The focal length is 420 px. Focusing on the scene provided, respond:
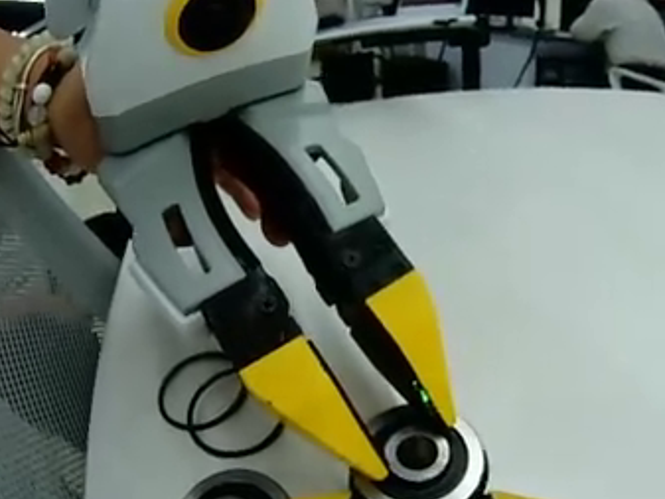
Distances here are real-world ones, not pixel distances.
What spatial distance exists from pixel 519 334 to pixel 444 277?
2.15 inches

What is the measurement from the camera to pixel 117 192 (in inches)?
4.54

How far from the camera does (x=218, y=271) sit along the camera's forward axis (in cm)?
11.8

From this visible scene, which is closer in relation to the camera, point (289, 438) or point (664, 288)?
point (289, 438)

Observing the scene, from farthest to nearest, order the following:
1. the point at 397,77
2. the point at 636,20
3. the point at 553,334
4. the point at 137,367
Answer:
the point at 397,77 → the point at 636,20 → the point at 137,367 → the point at 553,334

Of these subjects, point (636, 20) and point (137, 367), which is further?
point (636, 20)

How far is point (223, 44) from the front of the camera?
0.314 feet

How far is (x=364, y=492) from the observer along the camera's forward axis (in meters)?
0.110

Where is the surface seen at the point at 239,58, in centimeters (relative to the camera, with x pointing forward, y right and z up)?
(10.4, -2.7, 5.2)

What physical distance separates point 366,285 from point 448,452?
0.189 ft

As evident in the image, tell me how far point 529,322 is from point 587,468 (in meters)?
0.079

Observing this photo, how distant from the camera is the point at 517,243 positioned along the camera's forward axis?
0.233m

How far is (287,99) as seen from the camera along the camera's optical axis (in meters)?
0.137

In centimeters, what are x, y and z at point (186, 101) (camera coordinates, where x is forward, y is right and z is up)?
(10.9, -4.3, 4.2)

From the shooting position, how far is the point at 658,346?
0.148m

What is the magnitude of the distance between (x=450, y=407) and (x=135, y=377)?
152mm

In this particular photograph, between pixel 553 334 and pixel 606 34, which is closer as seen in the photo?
pixel 553 334

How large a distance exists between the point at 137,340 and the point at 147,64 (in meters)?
0.162

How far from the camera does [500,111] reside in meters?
0.478

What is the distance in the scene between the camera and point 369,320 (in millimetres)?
126

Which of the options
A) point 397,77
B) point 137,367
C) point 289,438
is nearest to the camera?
point 289,438

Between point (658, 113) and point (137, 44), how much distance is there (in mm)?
730

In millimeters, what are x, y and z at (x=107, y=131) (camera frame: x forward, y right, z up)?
(101, -64, 33)
